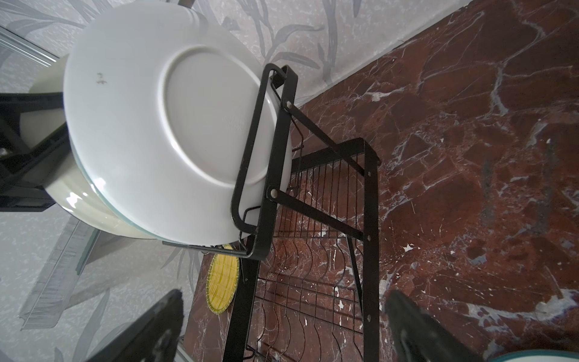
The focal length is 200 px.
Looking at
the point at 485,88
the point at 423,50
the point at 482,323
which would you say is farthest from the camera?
the point at 423,50

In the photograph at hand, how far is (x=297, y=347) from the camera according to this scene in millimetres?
382

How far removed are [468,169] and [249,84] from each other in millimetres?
312

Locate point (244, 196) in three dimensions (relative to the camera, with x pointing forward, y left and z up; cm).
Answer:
(17.2, 3.2, -1.1)

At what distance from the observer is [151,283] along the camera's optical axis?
72.9 centimetres

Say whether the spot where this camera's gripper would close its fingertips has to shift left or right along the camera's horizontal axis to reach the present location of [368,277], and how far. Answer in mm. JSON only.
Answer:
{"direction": "right", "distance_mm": 115}

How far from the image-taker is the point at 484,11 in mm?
336

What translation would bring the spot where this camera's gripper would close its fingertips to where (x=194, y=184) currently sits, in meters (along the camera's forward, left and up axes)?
(0.052, 0.065, 0.049)

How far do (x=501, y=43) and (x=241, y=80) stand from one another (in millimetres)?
399

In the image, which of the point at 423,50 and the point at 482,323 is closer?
the point at 482,323

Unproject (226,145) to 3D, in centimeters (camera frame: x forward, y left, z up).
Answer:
(16.6, 4.6, 2.8)

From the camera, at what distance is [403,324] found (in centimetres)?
8.1

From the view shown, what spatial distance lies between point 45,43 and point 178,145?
857 millimetres

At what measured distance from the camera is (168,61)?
143mm

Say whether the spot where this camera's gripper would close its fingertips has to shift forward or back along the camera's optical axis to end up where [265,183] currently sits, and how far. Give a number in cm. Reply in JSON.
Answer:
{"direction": "forward", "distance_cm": 9.1}

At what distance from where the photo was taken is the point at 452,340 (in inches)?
2.53

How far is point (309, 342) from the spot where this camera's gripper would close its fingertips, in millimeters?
353

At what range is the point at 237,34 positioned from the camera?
50.6 centimetres

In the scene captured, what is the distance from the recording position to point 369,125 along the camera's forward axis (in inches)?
16.80

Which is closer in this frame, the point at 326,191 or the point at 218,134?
the point at 218,134

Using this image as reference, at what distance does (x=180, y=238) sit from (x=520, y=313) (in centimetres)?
34.4

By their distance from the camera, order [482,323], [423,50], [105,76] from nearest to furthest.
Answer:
[105,76], [482,323], [423,50]

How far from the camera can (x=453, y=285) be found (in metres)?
0.256

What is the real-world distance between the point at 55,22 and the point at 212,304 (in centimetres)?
83.6

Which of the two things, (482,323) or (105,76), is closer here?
(105,76)

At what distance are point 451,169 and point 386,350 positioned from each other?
25.8cm

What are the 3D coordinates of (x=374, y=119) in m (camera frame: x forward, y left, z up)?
(0.423, -0.190, 0.122)
